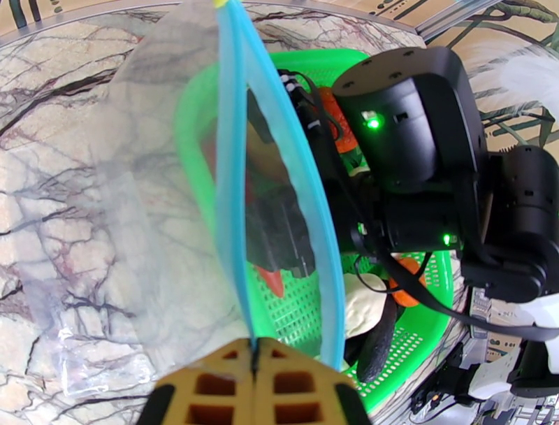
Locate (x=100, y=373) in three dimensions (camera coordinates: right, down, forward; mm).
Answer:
(-167, 174, 234)

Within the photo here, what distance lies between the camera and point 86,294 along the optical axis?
0.246 metres

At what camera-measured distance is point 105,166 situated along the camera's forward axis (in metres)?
0.266

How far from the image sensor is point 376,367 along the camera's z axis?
0.284 metres

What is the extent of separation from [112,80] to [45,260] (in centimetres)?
20.7

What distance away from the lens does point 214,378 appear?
71 millimetres

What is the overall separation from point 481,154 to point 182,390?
0.572 feet

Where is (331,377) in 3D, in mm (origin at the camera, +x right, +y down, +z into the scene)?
(18, 43, 64)

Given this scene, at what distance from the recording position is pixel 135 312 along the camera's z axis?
0.260 m

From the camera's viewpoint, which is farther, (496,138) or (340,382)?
(496,138)

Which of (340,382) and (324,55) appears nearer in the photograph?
(340,382)

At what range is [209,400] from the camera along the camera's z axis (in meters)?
0.057

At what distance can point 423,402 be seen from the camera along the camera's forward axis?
41.7 centimetres

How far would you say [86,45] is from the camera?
0.267 meters

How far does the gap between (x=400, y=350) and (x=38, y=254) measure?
1.433 ft

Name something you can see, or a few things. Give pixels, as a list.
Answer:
- zip-top bag [140,209]
- zipper [230,174]

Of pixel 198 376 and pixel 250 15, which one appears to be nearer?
pixel 198 376

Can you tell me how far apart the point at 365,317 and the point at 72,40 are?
1.589 feet
